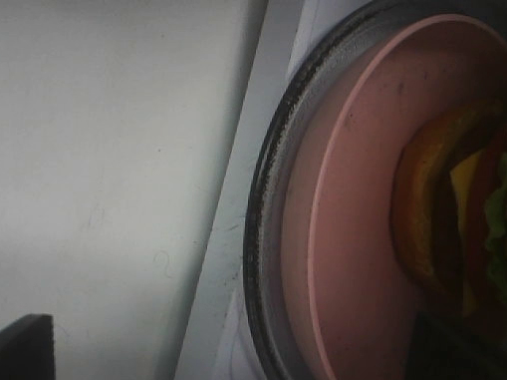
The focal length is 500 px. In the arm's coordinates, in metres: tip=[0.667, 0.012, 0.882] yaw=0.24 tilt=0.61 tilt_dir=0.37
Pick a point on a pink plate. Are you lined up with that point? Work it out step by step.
Pink plate: at (353, 303)
Where the gripper would land if lowered straight down: (61, 222)
Offset right in the image ≈ 0.130 m
Offset up in the image ≈ -0.051 m
Image right, in the arm's axes = (cos(yaw), sin(yaw)) = (cos(0.24), sin(0.24)) = (0.971, 0.238)
Image up, in the arm's axes = (-sin(yaw), cos(yaw)) = (-0.238, 0.971)
Move = offset right × image right + offset up × image up = 0.130 × (0.971, 0.238) + (-0.051) × (-0.238, 0.971) = (0.138, -0.019) m
Target = tip + move = (0.667, 0.012) + (0.138, -0.019) = (0.805, -0.007) m
Length of the move = √(0.138² + (-0.019)²) = 0.139 m
Lined up (within 0.02 m)? 0.139 ≥ 0.02, so no
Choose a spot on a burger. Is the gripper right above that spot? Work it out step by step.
Burger: at (472, 198)
Where the gripper would land if lowered straight down: (61, 222)
Offset right in the image ≈ 0.153 m
Offset up in the image ≈ 0.011 m
Image right, in the arm's axes = (cos(yaw), sin(yaw)) = (cos(0.24), sin(0.24)) = (0.971, 0.238)
Image up, in the arm's axes = (-sin(yaw), cos(yaw)) = (-0.238, 0.971)
Move = offset right × image right + offset up × image up = 0.153 × (0.971, 0.238) + 0.011 × (-0.238, 0.971) = (0.146, 0.047) m
Target = tip + move = (0.667, 0.012) + (0.146, 0.047) = (0.813, 0.059) m
Length of the move = √(0.146² + 0.047²) = 0.153 m
Lined up (within 0.02 m)? 0.153 ≥ 0.02, so no
